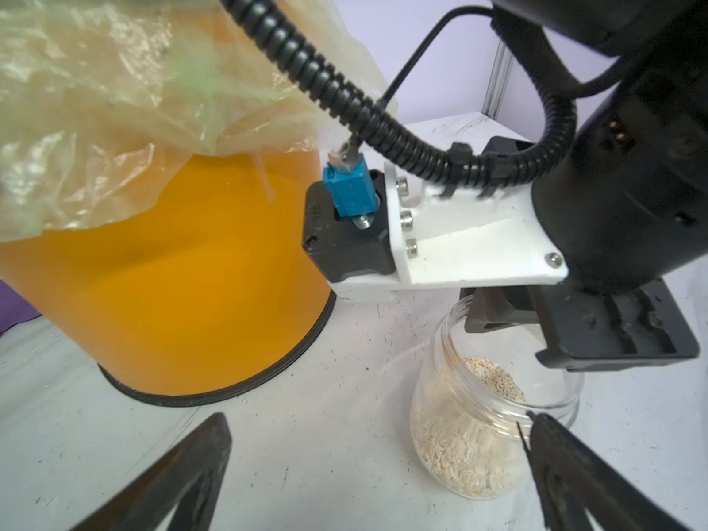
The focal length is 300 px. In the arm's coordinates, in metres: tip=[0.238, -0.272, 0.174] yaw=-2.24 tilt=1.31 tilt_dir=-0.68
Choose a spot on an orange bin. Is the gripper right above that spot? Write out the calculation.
Orange bin: at (189, 292)
Going straight down, the gripper lands at: (370, 528)
Offset right in the picture ≈ -0.112 m
Offset up in the picture ≈ 0.080 m
Picture right, in the arm's axes = (cos(yaw), sin(yaw)) = (cos(-2.24), sin(-2.24)) = (-0.620, -0.784)
Picture up, in the arm's axes = (-sin(yaw), cos(yaw)) = (0.784, -0.620)
Move = offset right * picture right + offset up * picture up = -0.112 * (-0.620, -0.784) + 0.080 * (0.784, -0.620) = (0.132, 0.038) m
Goal = tip + move = (0.238, -0.272) + (0.132, 0.038) = (0.370, -0.234) m
Length of the move = sqrt(0.132^2 + 0.038^2) = 0.137 m
Lined up (within 0.02 m)? 0.137 >= 0.02, so no
